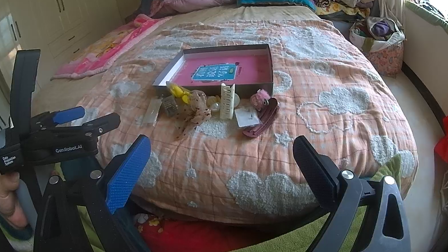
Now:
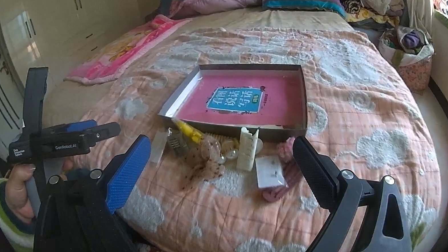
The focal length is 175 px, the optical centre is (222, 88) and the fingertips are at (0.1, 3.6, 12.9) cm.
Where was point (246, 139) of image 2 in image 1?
[225, 91]
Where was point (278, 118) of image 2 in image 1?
[250, 81]
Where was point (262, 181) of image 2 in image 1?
[241, 123]
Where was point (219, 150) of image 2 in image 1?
[205, 100]
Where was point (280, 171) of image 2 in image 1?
[255, 115]
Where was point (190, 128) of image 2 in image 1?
[180, 88]
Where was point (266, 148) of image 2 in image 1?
[242, 103]
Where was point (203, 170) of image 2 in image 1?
[194, 117]
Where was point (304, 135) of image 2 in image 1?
[272, 89]
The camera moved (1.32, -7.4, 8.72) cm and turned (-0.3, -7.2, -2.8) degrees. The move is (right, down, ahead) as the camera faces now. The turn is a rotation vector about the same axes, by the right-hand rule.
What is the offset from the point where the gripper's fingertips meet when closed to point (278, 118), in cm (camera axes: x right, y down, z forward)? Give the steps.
In image 1: (250, 81)
Lens distortion: small
Corrected for the turn = (250, 81) rotated by (0.3, 7.2, 2.8) degrees = (273, 82)
Shift in y = 82 - 118 = -36 px
Pixels from centre = 82 - 88 = -6 px
Depth = (focal length * move down - pixels from centre * move ahead) / shift = (175 * (-7.4) - (-6) * 8.72) / (-36) = (-1295 - (-52.32)) / (-36) = -1242.68 / (-36) = 34.5 cm
Right of the camera: about 11.6 cm
Down from the camera: about 6.1 cm
Offset = (right, down, depth) - fingertips = (11.6, 6.1, 34.5) - (0.1, 3.6, 12.9) = (11.5, 2.5, 21.6) cm
Would closing now pinch that exact spot? no
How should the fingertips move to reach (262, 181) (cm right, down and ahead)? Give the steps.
In image 1: (241, 123)
Lens distortion: too large to triangulate
Estimated depth: about 23.1 cm
Right of the camera: about 6.0 cm
Down from the camera: about 14.0 cm
Offset = (right, down, depth) - fingertips = (6.0, 14.0, 23.1) - (0.1, 3.6, 12.9) = (5.9, 10.4, 10.2) cm
Would closing now pinch that exact spot? no
